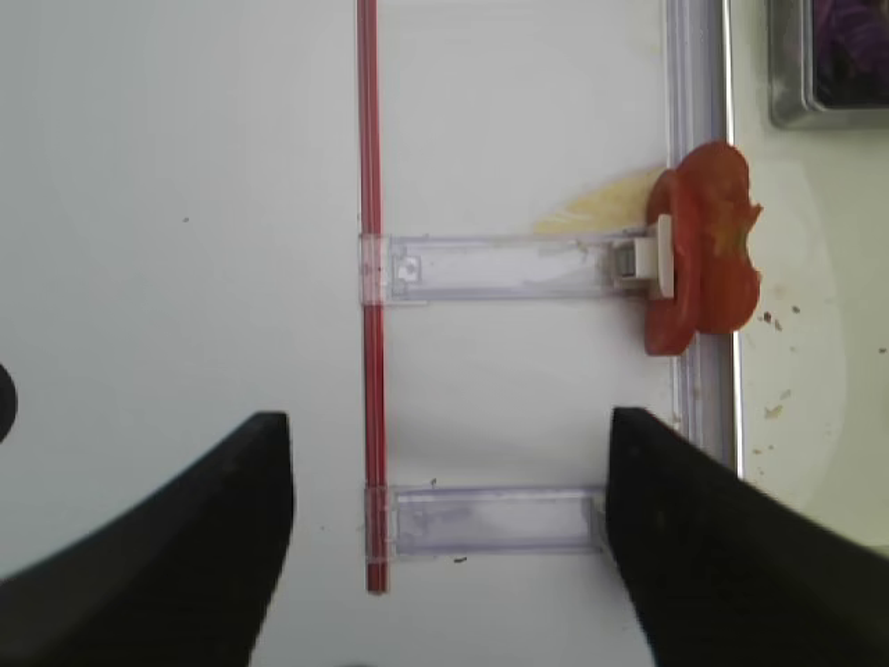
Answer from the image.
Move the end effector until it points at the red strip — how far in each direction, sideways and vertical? 4.0 cm left and 4.7 cm up
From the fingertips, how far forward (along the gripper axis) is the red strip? 28.4 cm
